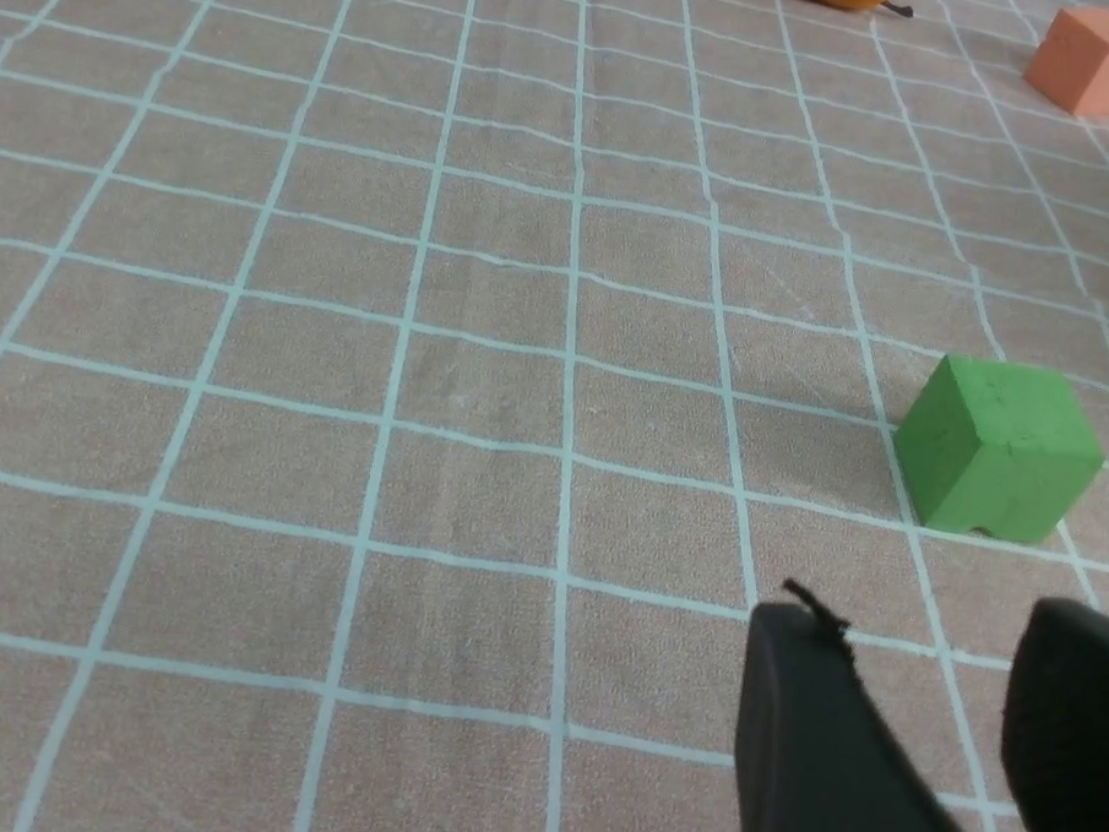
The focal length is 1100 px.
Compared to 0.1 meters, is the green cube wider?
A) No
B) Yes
A

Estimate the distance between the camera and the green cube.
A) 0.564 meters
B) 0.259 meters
B

